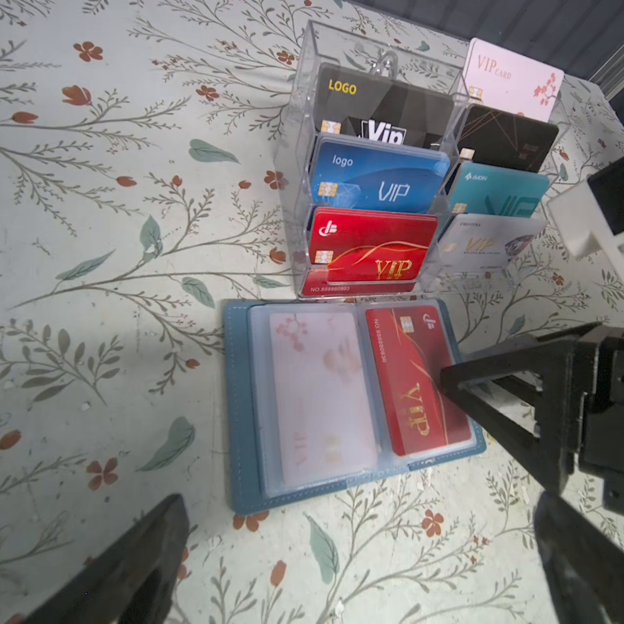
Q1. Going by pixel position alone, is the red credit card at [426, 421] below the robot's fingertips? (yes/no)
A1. No

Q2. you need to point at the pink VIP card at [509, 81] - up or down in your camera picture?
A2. Up

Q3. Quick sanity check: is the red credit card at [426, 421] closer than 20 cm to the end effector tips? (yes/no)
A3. Yes

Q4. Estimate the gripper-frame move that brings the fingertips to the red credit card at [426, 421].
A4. 4.4 cm right / 6.6 cm down / 10.4 cm forward

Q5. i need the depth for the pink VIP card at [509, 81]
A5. 23.9 cm

